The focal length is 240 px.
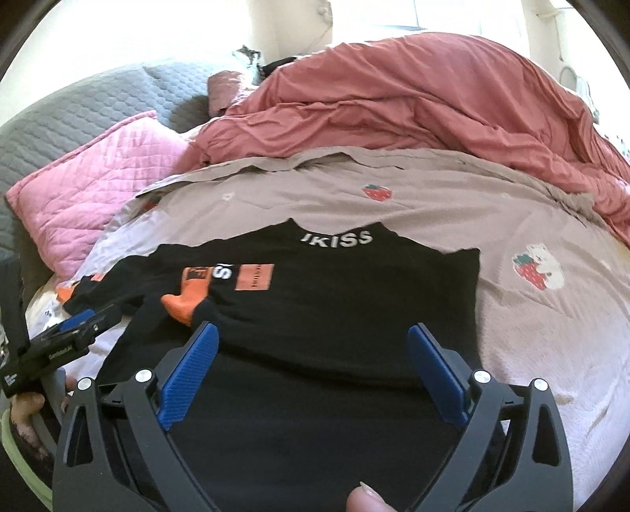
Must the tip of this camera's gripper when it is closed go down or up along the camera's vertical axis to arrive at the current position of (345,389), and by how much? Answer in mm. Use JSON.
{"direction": "down", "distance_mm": 70}

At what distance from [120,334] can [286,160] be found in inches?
20.02

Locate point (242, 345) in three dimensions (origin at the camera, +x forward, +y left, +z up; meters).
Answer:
(0.209, 0.066, -0.081)

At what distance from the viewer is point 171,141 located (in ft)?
2.19

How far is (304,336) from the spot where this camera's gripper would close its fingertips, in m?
0.09

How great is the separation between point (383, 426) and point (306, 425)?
0.06 meters

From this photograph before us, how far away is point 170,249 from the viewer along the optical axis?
1.118 ft

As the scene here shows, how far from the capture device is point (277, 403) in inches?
6.76

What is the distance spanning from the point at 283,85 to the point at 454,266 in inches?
25.05

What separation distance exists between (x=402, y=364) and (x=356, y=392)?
0.05 metres

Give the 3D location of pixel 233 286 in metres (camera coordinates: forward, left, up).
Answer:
(0.278, 0.096, -0.032)

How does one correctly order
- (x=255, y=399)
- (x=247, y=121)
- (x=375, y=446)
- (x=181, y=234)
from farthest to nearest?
(x=247, y=121), (x=181, y=234), (x=255, y=399), (x=375, y=446)

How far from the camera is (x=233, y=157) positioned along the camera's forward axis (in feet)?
1.99

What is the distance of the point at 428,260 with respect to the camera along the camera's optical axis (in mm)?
267

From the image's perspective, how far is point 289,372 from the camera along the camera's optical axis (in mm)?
193

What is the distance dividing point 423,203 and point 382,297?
0.21 m

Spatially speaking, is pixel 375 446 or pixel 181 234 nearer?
pixel 375 446

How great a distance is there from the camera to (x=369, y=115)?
0.50 meters

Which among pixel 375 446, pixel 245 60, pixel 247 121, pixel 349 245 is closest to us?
pixel 375 446

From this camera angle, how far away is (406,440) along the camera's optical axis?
0.435 feet

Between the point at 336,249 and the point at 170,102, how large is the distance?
1.13m

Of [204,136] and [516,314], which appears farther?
[204,136]

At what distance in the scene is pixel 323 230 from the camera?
0.35 meters

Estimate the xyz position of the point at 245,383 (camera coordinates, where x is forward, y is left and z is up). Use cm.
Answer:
(18.7, 6.0, -11.0)

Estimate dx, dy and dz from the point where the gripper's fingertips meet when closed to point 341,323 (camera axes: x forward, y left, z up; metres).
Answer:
(0.095, -0.026, -0.025)

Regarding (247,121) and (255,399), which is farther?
(247,121)

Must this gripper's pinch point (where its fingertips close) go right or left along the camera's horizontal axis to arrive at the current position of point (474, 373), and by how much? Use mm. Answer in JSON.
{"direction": "right", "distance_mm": 56}
